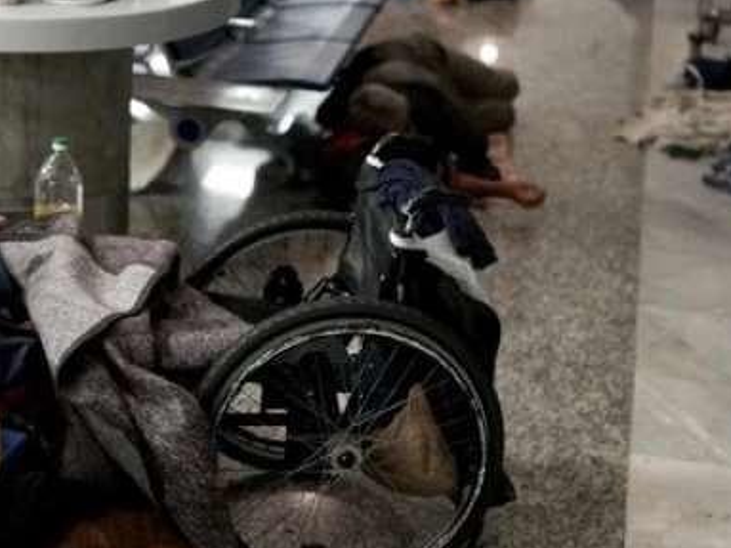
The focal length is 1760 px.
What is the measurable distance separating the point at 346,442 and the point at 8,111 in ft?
4.62

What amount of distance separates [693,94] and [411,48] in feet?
5.43

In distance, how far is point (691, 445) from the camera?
14.8 feet

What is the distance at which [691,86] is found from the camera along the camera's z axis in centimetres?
784

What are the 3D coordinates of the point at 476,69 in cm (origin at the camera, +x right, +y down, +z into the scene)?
(44, -81, 697)

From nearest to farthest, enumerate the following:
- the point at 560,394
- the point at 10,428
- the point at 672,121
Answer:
the point at 10,428, the point at 560,394, the point at 672,121

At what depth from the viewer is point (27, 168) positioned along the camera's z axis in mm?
4436

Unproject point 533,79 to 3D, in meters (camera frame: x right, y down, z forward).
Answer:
(0.76, -0.88, 7.99)

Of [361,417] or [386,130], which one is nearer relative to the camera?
[361,417]

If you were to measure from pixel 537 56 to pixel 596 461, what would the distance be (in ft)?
14.2

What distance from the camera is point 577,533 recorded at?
3.99 m

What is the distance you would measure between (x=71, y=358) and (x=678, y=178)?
12.7 ft

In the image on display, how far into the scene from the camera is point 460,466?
11.8ft

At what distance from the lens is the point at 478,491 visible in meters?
3.57

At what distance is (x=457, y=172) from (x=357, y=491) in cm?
252

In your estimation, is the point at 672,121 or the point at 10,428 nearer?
the point at 10,428

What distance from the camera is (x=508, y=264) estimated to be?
567 cm

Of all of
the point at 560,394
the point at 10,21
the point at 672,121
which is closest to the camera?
the point at 10,21

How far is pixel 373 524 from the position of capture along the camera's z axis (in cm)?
382

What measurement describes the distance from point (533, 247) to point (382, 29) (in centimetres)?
287

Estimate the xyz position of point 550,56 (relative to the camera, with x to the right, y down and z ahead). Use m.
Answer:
(0.88, -1.04, 8.42)

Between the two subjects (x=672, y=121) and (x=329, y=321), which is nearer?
(x=329, y=321)

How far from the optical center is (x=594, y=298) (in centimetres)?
545
